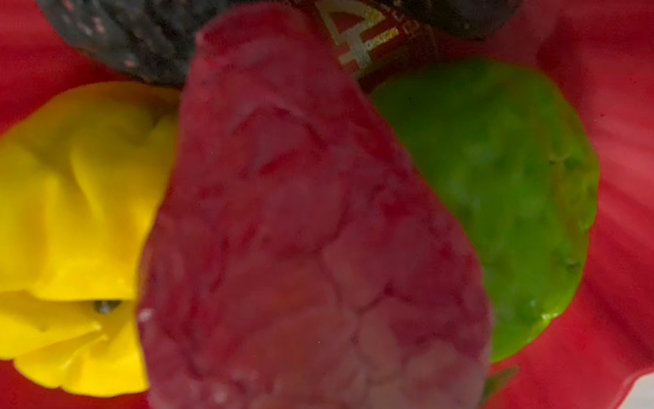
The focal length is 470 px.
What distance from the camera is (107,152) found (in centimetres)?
9.9

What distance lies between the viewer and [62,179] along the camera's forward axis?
96 mm

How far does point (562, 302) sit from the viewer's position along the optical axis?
0.343 feet

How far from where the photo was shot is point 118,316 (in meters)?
0.106

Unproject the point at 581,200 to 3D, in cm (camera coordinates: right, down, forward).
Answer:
(6.2, -0.1, 10.6)

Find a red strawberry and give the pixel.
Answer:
[309,268]

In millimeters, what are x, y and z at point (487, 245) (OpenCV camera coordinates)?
(34, 8, 95)

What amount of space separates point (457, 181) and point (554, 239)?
0.026 metres

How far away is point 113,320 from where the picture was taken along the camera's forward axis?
0.106 meters

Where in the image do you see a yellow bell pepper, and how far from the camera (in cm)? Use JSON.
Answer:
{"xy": [49, 239], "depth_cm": 9.6}

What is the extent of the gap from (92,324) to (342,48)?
0.293 feet

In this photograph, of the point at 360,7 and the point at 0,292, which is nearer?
the point at 0,292

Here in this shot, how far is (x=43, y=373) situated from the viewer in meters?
0.109

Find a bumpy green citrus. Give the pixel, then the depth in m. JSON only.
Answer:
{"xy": [502, 195], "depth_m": 0.094}

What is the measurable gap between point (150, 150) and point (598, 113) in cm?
12.5

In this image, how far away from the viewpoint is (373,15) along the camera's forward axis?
0.130 metres

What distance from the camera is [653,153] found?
127 millimetres

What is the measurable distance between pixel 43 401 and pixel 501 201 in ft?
0.454

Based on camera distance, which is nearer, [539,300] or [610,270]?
[539,300]
